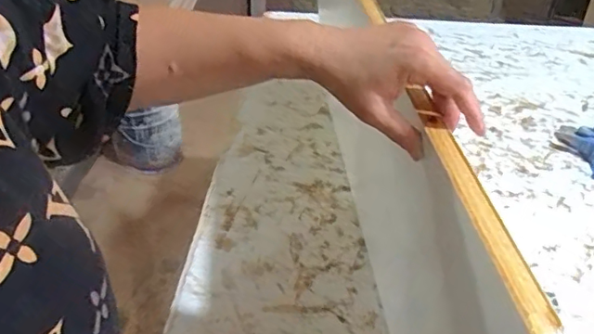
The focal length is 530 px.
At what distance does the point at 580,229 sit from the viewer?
76.3cm

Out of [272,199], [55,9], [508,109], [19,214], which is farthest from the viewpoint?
[508,109]

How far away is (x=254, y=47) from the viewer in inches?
15.84

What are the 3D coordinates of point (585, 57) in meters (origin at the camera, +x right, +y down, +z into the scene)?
(0.693, -0.265, 1.247)

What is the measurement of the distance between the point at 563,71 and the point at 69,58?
1128mm

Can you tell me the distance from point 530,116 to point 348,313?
0.604 meters

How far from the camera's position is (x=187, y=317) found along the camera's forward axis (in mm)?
658

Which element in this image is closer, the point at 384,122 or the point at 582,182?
the point at 384,122

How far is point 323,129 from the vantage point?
1.009 meters

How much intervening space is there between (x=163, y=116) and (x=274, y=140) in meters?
1.174

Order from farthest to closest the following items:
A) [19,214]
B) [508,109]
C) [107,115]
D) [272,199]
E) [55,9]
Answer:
1. [508,109]
2. [272,199]
3. [107,115]
4. [55,9]
5. [19,214]

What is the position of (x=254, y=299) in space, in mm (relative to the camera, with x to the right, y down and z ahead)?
(-53, 168, 679)

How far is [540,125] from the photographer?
99.9 cm

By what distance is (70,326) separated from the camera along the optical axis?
0.911 feet

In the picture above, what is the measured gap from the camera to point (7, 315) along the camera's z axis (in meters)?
0.253

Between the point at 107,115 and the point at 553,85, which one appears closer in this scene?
the point at 107,115

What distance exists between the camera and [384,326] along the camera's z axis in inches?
25.17

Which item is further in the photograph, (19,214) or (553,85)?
(553,85)

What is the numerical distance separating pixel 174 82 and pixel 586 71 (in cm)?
109.2

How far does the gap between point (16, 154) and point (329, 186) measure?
621mm

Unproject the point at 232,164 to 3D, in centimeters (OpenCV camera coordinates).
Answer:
(-10.8, -0.3, 91.9)

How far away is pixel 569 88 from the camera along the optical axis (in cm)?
113.2

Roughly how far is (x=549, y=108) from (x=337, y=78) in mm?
824
